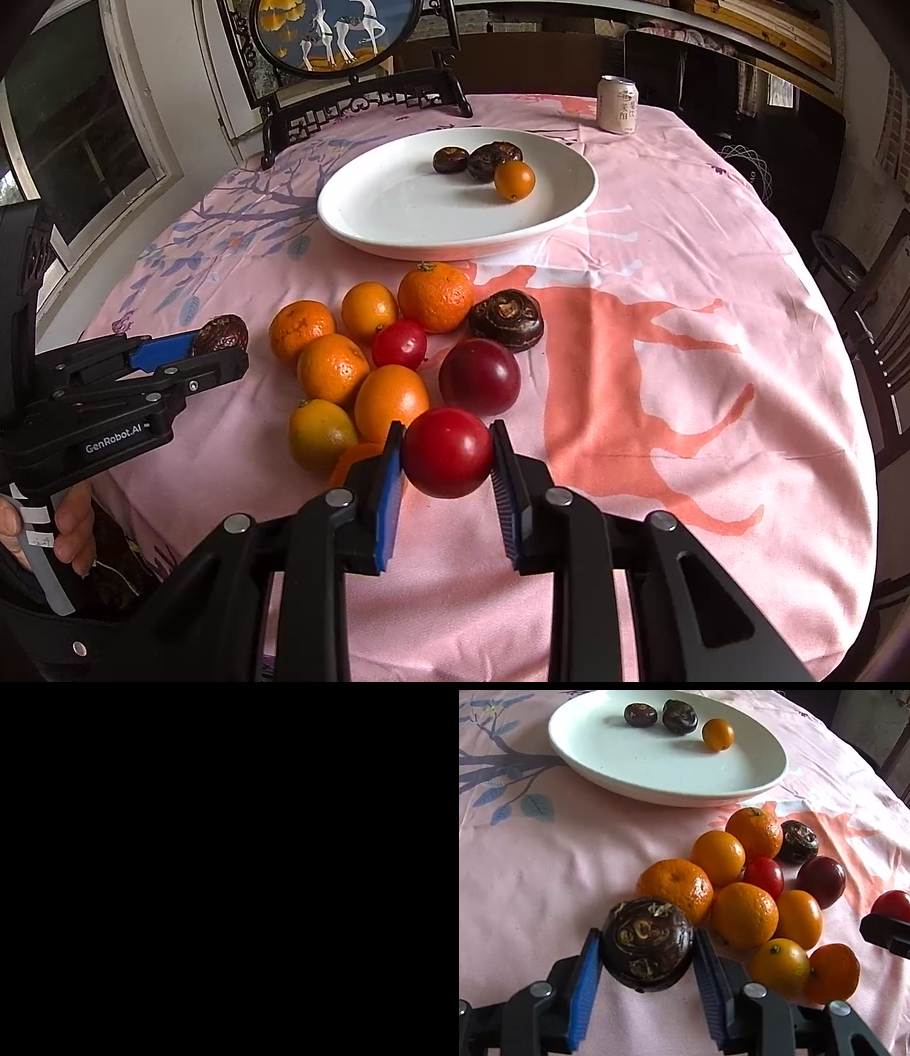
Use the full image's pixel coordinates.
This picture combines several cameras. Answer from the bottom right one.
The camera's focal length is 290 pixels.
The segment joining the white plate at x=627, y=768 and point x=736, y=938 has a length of 184mm.
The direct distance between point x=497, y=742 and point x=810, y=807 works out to 355mm.
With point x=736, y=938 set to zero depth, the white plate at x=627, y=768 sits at 98mm.
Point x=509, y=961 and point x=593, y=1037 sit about 64mm from each other.
